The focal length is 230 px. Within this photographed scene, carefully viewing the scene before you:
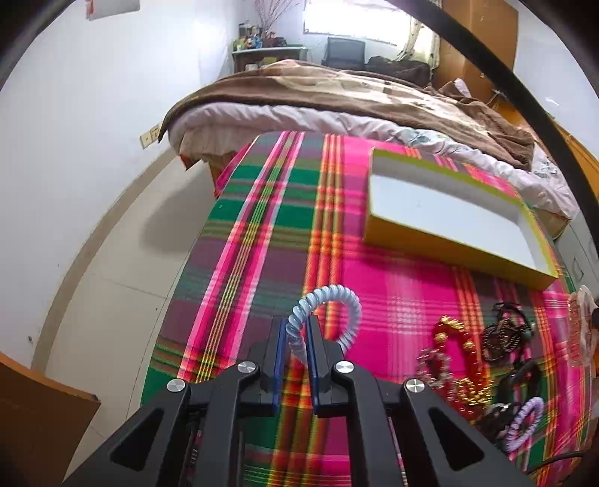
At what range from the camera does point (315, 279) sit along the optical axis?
0.607 ft

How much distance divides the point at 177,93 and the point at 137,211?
939mm

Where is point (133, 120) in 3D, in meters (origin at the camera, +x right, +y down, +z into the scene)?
(-0.942, -0.818, 0.880)

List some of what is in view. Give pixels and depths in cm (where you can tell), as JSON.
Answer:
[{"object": "bench", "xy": [262, 232], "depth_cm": 21.5}, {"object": "pale blue coil hair tie", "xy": [330, 304]}]

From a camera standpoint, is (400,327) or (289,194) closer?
(400,327)

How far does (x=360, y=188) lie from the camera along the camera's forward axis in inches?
10.30

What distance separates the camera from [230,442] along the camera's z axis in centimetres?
4.2

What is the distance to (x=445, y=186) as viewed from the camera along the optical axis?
26.3 cm

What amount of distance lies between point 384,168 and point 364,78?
1471 millimetres

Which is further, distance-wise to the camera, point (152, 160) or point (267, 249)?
point (152, 160)

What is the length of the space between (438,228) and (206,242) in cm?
24.5

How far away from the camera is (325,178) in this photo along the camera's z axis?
10.70 inches

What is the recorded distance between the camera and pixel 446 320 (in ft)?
0.499

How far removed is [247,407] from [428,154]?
0.455 meters

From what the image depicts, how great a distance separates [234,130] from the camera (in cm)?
58.8

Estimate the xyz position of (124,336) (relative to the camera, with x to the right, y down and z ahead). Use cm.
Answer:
(-62.6, 27.0, 62.7)

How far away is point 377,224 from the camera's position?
7.37 inches

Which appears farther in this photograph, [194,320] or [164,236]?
[164,236]
